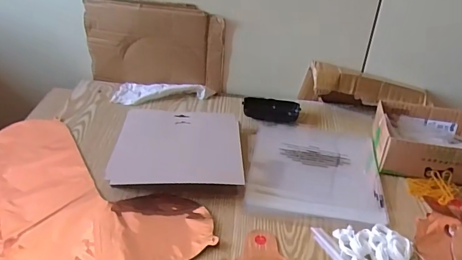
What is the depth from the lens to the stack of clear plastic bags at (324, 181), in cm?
63.5
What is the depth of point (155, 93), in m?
0.79
